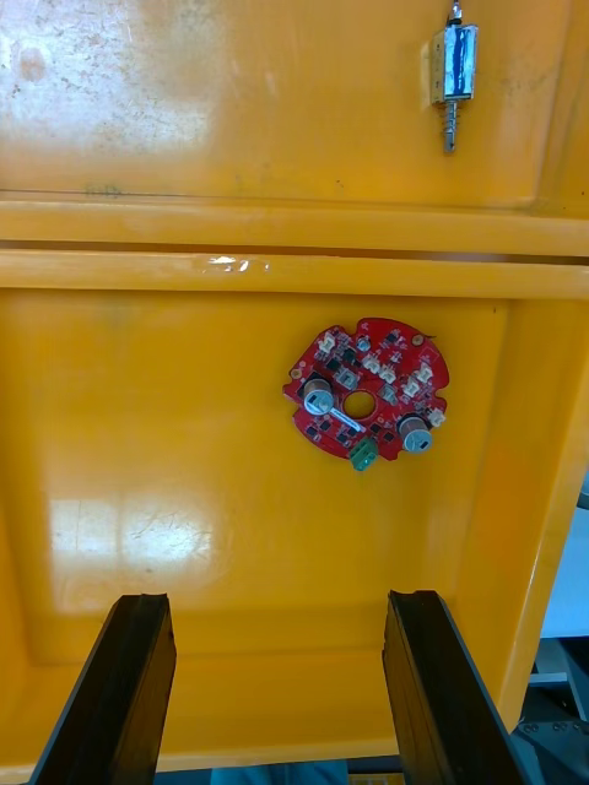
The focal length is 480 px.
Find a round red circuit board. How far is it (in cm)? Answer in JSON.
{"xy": [401, 372], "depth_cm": 27.1}
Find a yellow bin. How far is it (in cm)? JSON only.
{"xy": [166, 225], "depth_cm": 18.8}
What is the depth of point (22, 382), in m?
0.268
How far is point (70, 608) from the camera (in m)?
0.323
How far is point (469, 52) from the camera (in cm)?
22.1
